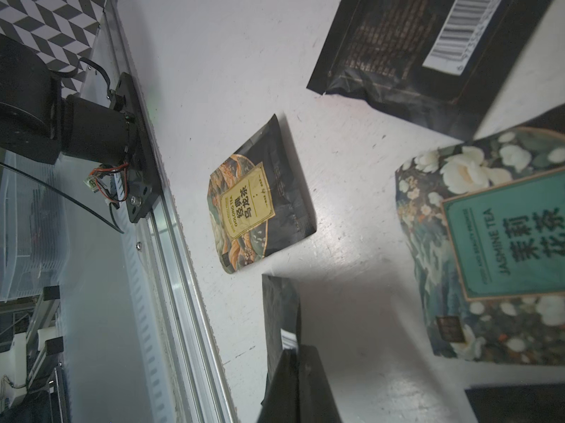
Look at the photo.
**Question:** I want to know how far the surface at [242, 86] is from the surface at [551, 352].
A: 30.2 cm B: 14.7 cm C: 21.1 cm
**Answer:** C: 21.1 cm

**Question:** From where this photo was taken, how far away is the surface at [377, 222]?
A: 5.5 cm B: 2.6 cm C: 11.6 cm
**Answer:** C: 11.6 cm

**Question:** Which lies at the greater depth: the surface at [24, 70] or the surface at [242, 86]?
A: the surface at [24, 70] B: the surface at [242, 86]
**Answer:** A: the surface at [24, 70]

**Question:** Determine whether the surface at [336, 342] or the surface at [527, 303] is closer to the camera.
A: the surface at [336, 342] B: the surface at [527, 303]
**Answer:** B: the surface at [527, 303]

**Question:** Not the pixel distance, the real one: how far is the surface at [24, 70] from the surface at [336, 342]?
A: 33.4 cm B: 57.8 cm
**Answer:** A: 33.4 cm

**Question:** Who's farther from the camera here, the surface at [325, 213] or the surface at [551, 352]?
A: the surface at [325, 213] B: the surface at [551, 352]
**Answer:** A: the surface at [325, 213]

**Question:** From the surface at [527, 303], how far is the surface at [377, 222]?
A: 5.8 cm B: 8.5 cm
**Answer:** A: 5.8 cm

